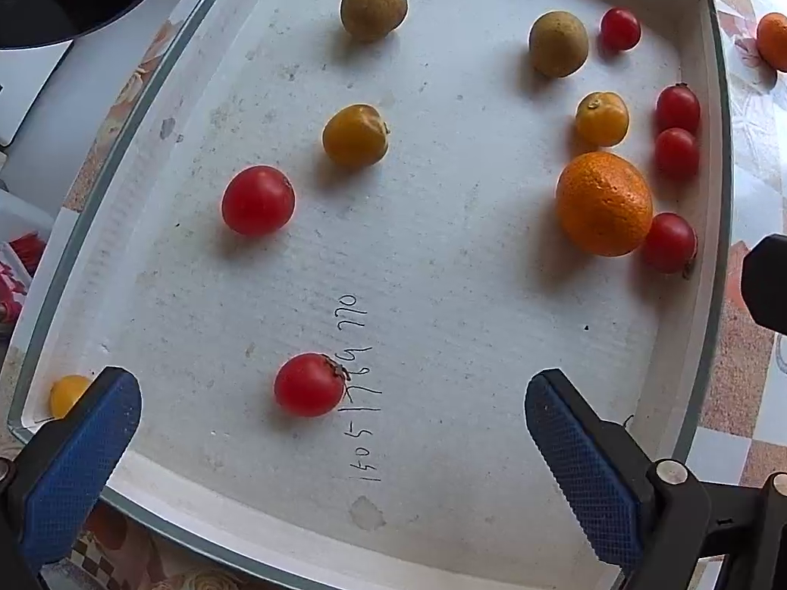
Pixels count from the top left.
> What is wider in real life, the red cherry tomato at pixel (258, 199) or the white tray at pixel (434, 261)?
white tray
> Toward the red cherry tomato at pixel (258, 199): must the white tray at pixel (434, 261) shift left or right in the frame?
left
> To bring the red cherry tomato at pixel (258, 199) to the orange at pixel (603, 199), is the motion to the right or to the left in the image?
right
